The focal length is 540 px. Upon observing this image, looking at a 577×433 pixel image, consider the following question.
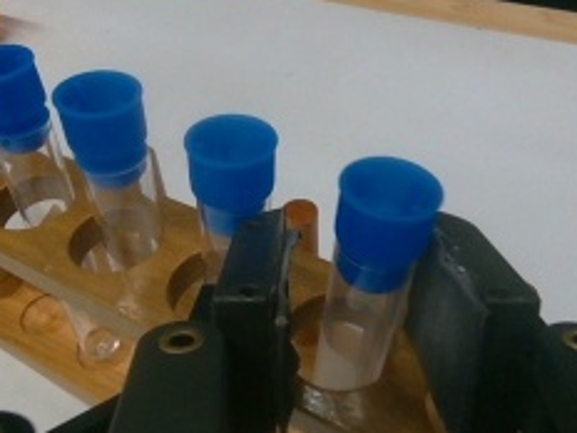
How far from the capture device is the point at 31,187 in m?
0.129

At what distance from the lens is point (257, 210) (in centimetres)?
8.4

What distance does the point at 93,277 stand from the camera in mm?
122

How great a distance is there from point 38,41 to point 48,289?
337 millimetres

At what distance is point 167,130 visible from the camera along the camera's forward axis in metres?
0.312

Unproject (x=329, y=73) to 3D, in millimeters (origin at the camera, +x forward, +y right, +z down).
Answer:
(347, 26, -91)

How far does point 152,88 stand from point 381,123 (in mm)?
148

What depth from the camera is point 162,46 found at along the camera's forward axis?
38.7 cm

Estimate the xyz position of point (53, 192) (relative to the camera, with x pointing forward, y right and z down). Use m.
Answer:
(0.133, -0.058, -0.006)

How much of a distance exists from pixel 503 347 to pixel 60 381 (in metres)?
0.169

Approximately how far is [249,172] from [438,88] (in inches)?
10.50

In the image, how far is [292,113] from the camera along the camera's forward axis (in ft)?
1.041

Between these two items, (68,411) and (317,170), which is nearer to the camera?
(68,411)

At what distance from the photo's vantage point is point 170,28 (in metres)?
0.405

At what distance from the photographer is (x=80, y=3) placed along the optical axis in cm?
44.9

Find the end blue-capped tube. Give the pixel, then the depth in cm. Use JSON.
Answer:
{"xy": [369, 267], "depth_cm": 7.4}

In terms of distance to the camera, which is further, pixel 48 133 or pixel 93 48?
pixel 93 48
